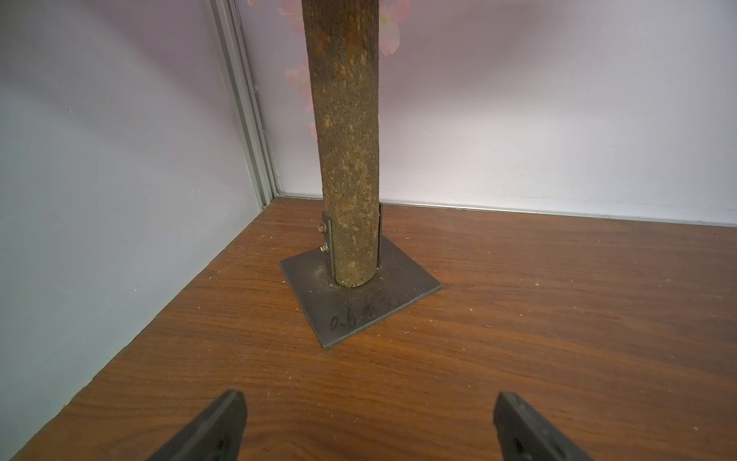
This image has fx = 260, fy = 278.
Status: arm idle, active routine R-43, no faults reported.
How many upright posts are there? Just one
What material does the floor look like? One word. Wood
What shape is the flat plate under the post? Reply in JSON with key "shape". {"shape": "square"}
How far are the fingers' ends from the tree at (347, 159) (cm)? 15.6 cm.
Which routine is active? Routine R-43
